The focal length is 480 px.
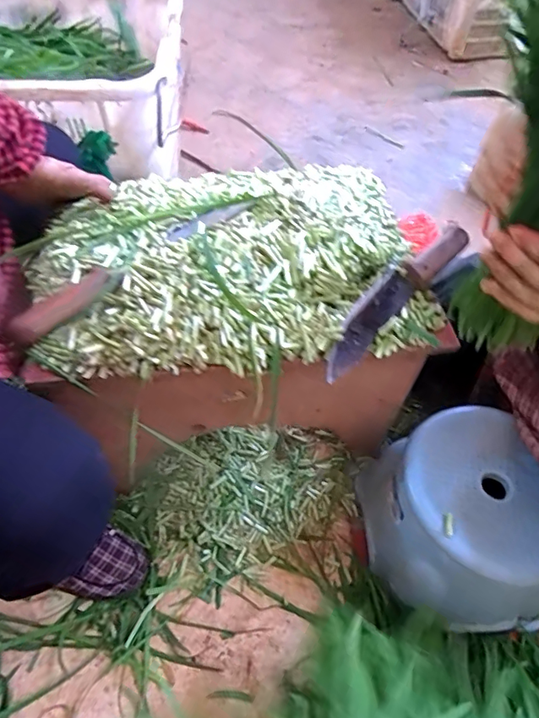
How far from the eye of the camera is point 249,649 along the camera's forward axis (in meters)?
0.590

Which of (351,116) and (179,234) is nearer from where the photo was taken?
(179,234)

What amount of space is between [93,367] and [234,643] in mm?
384

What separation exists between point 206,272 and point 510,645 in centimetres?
58.2

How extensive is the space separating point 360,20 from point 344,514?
1.592 m

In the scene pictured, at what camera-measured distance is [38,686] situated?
1.841 feet

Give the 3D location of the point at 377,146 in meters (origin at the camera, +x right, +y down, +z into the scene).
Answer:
(0.270, -0.533, 1.213)

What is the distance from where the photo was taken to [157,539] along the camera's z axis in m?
0.667

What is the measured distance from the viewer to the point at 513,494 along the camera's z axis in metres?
0.541

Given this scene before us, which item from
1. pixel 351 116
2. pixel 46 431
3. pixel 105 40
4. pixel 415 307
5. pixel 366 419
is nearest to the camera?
pixel 46 431

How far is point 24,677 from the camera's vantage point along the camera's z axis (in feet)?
1.855

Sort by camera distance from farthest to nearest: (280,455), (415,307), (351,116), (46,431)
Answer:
1. (351,116)
2. (280,455)
3. (415,307)
4. (46,431)

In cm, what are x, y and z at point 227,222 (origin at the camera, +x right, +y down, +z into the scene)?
(-4.8, -15.5, 55.1)

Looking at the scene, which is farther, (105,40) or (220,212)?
(105,40)

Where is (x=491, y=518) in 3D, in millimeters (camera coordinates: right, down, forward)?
(244, 175, 532)

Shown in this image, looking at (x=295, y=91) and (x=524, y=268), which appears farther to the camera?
(x=295, y=91)

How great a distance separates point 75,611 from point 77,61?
926mm

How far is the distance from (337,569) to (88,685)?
12.96 inches

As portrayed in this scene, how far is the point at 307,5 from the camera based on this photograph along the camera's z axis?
1.616 metres

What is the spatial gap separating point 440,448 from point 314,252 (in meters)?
0.278

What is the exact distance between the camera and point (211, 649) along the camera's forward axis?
1.933 feet

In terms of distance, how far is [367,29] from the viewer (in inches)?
60.84

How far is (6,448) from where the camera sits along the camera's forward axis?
1.189ft
